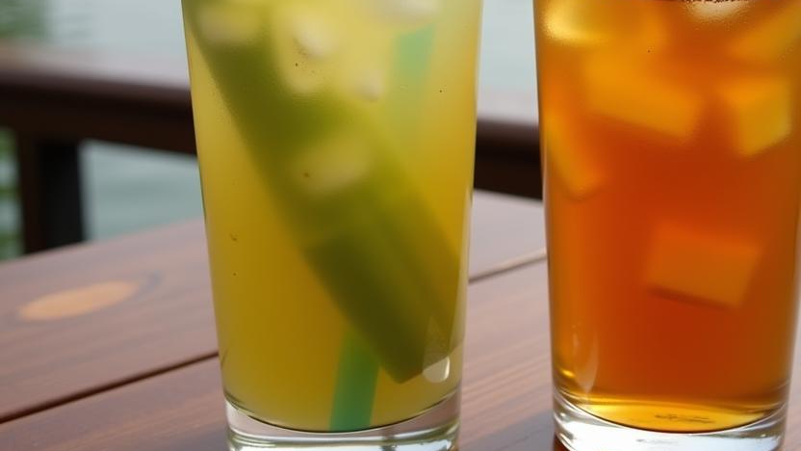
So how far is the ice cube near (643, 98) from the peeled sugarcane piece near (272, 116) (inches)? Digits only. 3
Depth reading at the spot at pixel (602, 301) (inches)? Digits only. 18
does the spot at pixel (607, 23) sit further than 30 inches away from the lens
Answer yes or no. no
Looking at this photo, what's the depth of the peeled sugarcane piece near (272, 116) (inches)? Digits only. 17
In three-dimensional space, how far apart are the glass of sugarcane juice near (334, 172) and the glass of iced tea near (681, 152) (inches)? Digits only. 3
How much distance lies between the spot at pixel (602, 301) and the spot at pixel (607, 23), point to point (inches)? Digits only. 3
